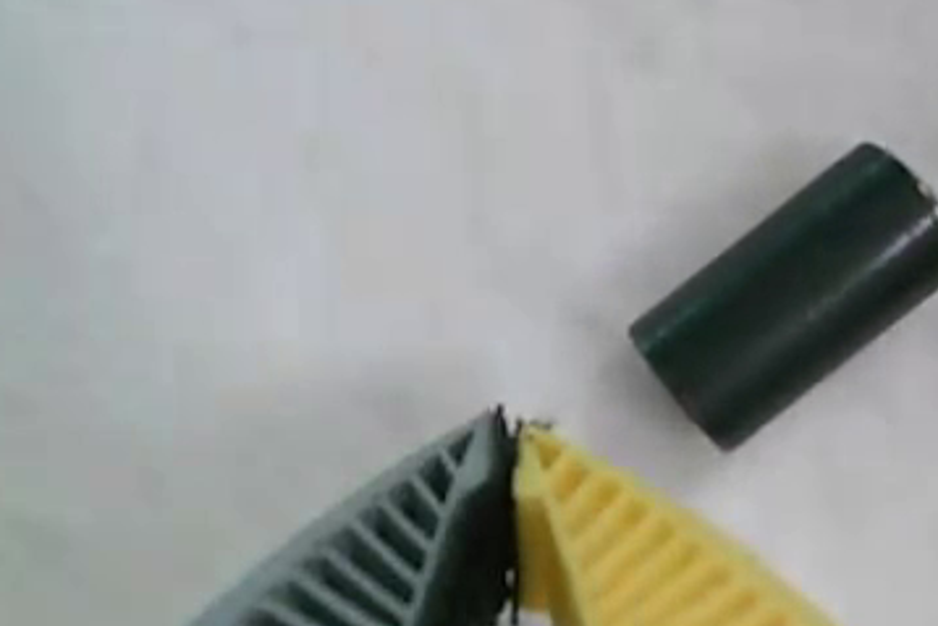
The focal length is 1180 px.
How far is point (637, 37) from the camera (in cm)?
15.2
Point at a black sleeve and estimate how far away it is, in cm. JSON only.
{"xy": [795, 297], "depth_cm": 13.6}
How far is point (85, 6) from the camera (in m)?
0.163
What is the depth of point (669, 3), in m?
0.152
